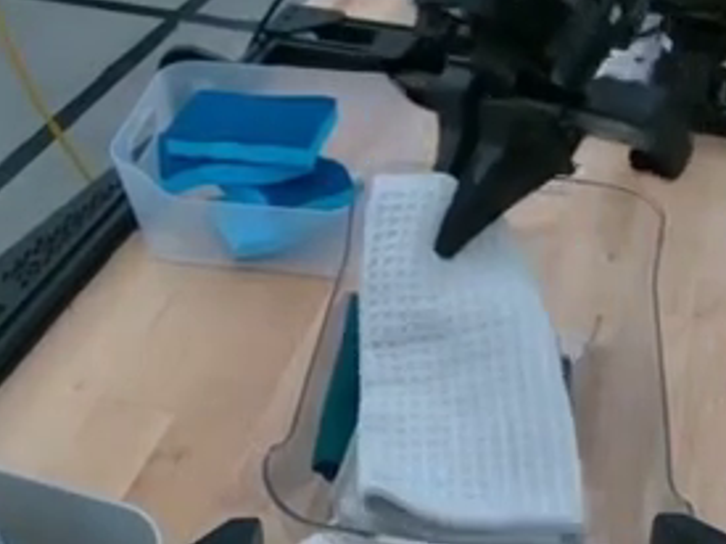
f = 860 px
how long is the thing, the sponge near (262, 130)
Options: 9.5 inches | 4.5 inches | 20.0 inches
4.5 inches

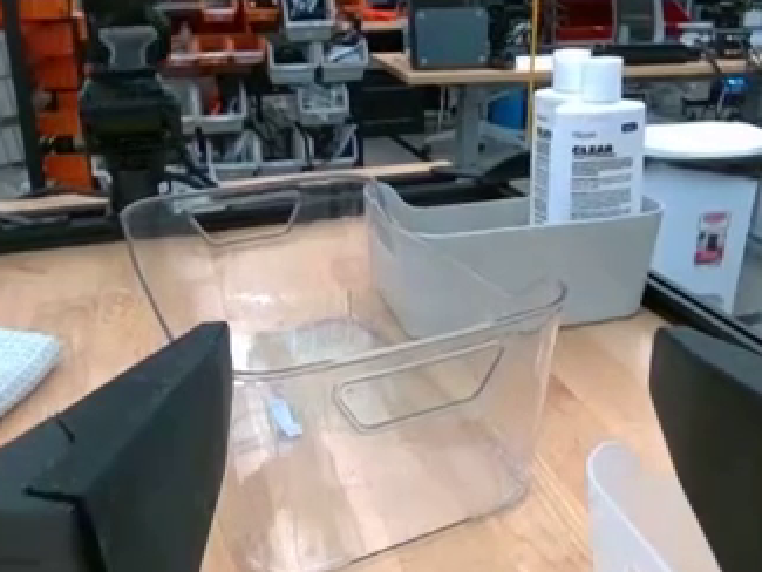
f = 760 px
how long is the thing, the white bottle near (589, 188)
Options: 18.9 inches | 2.1 inches | 9.0 inches | 4.3 inches
4.3 inches

